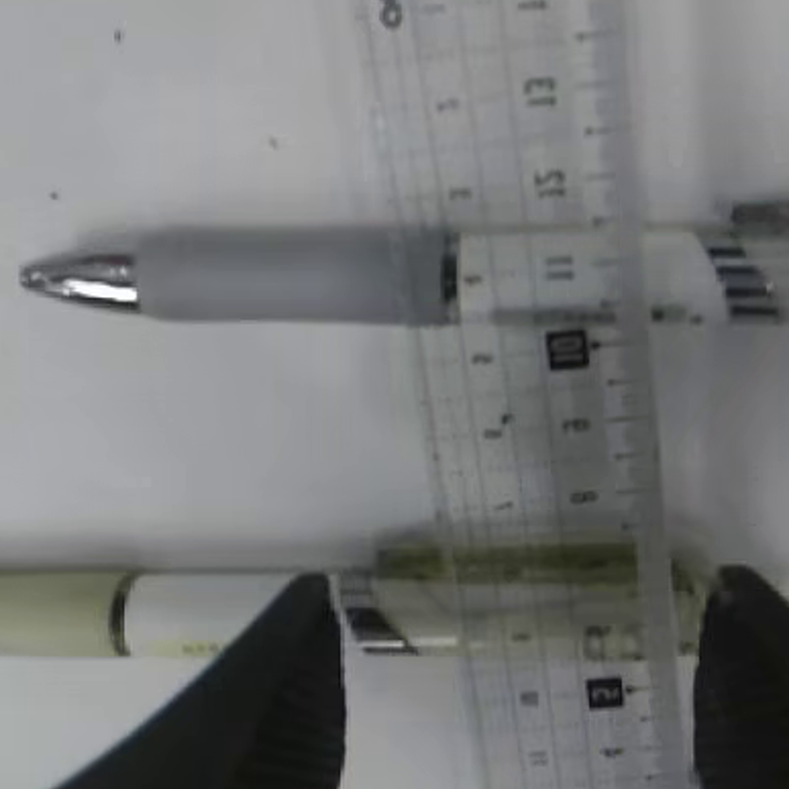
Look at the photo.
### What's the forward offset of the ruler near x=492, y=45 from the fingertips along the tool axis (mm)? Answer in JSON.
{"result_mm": 23}

